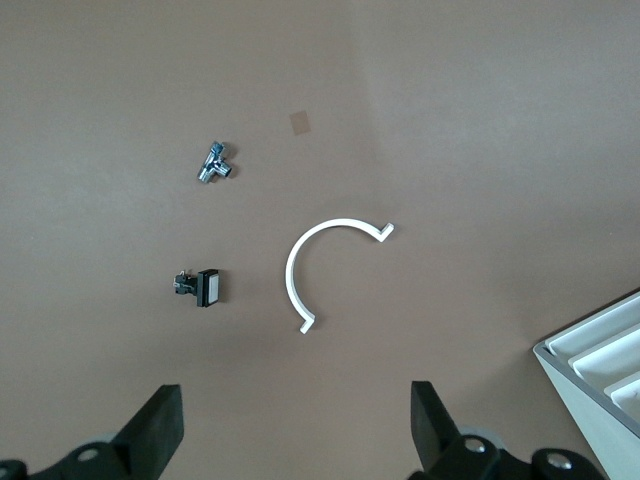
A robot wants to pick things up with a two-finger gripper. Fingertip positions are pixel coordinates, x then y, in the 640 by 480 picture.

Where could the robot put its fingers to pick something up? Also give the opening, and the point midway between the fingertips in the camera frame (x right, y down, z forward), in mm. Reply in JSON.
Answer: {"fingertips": [[196, 263], [209, 312]], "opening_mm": 76, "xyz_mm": [-175, 64, 565]}

